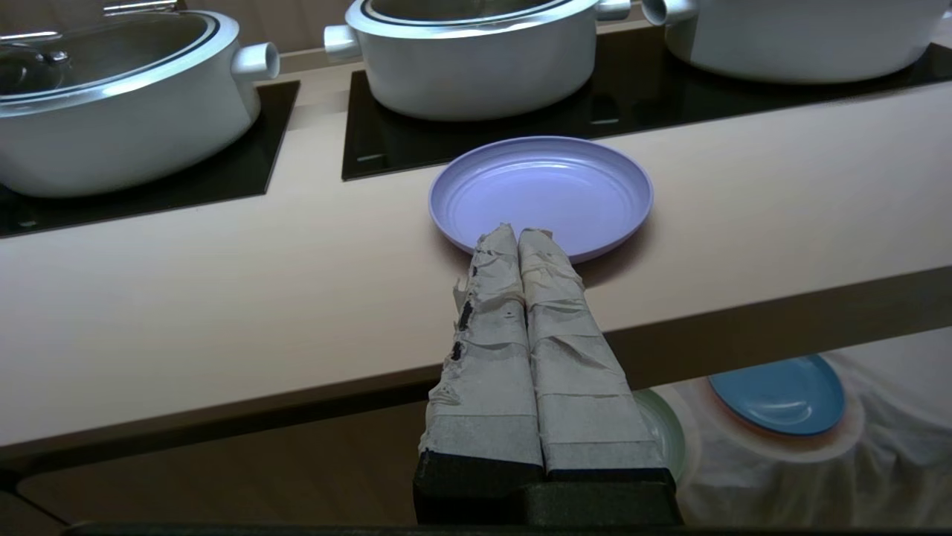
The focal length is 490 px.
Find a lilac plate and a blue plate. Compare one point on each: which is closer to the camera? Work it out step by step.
Lilac plate: pixel (553, 183), depth ≈ 47.0 cm
Blue plate: pixel (785, 393), depth ≈ 74.2 cm
Depths: 47.0 < 74.2
Answer: lilac plate
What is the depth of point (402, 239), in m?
0.44
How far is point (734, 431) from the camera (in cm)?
70.5
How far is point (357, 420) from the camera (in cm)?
34.8
